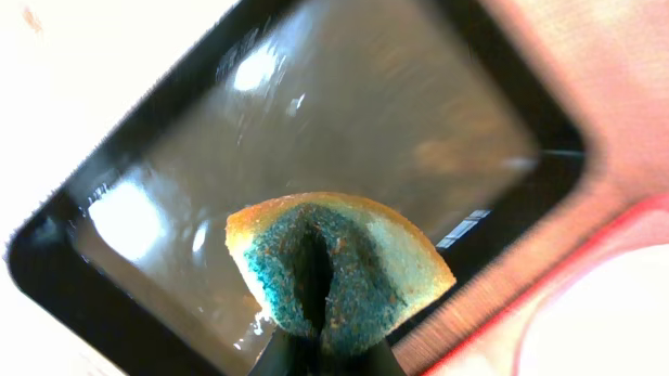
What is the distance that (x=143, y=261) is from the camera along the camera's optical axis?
214mm

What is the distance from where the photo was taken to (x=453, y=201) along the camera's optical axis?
0.717 ft

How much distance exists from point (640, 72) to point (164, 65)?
0.915ft

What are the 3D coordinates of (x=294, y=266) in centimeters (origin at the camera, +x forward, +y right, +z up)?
(6.8, -0.8, -1.5)

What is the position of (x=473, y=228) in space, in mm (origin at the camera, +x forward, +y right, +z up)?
(224, 88, -25)

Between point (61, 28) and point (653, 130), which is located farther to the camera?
point (653, 130)

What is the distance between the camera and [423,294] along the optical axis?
0.07m

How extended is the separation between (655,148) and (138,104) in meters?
0.32

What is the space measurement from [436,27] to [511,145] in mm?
83

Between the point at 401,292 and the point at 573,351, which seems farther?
the point at 573,351

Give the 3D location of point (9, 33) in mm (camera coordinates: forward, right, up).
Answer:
(185, -174, 83)

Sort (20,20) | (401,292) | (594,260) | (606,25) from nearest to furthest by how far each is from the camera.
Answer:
(401,292) → (20,20) → (606,25) → (594,260)

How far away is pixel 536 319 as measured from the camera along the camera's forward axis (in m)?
0.24

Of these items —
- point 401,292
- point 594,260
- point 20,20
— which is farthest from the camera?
point 594,260

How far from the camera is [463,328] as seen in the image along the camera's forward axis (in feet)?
0.79

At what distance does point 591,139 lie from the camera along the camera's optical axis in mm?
219

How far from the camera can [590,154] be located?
221mm

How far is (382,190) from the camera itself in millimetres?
215

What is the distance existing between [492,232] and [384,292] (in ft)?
0.60

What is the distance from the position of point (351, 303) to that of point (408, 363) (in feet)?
0.68

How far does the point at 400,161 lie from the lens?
0.21 meters

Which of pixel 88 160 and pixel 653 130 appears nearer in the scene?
pixel 88 160

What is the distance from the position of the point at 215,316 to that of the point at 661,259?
297 millimetres
